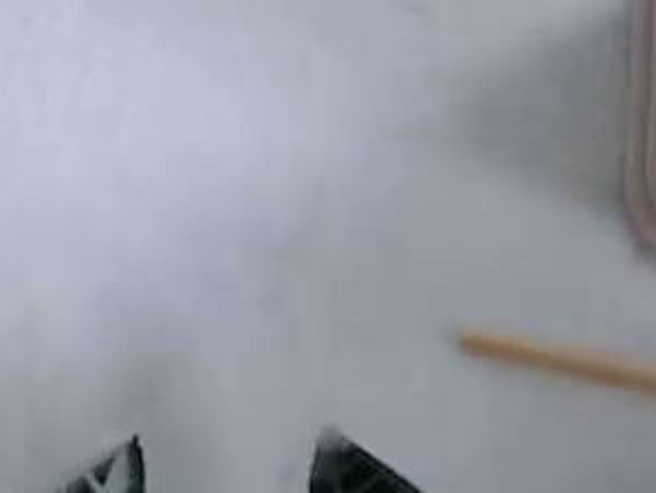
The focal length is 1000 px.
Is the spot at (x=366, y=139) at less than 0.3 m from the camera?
Yes

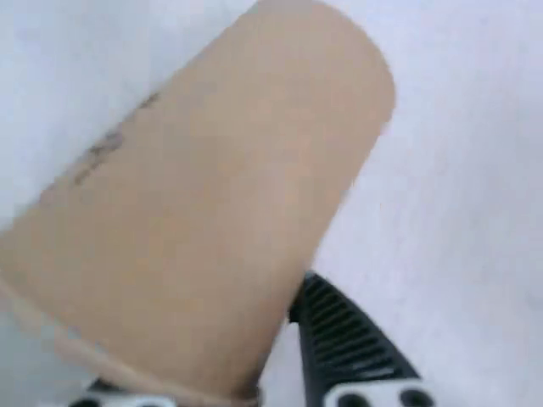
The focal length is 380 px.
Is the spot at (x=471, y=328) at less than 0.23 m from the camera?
Yes

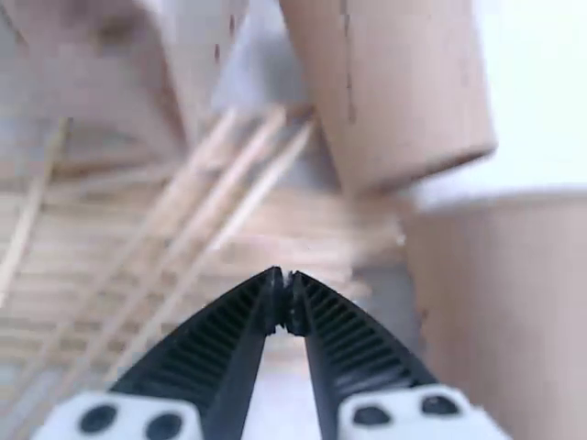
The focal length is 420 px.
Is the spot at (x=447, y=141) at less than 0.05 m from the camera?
No

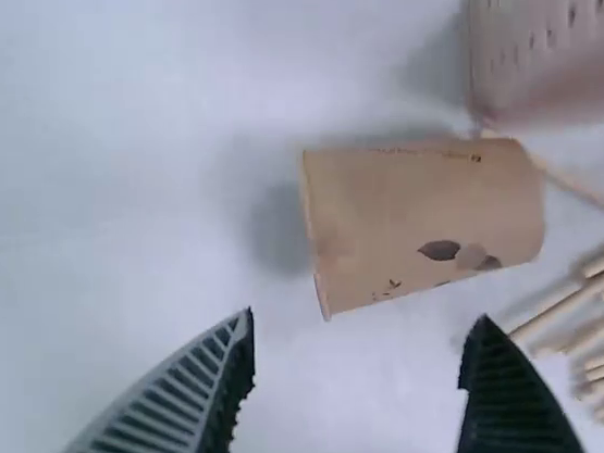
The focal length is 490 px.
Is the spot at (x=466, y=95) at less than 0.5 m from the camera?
Yes

